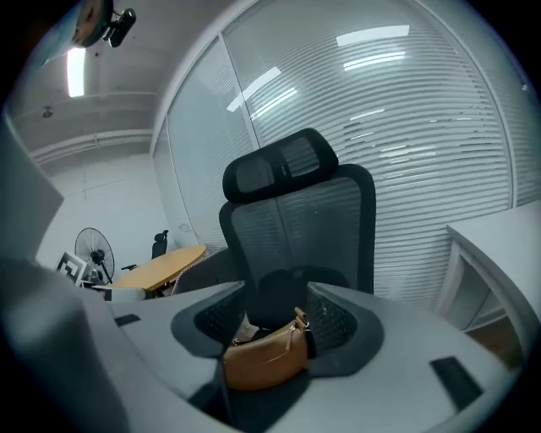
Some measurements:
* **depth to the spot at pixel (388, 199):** 0.329 metres
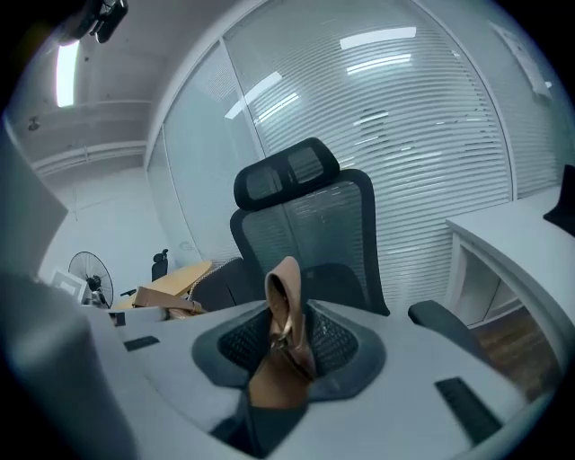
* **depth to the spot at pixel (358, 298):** 0.393 metres
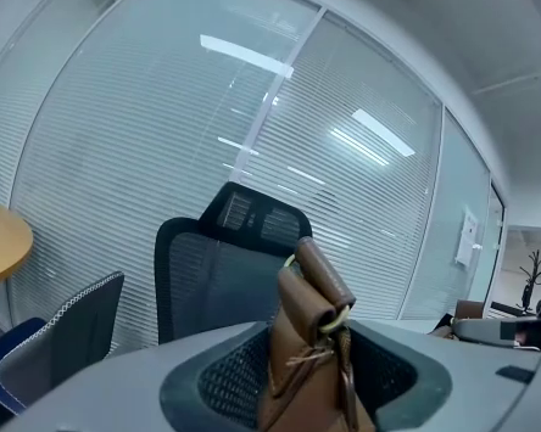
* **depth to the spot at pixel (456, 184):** 0.962 metres
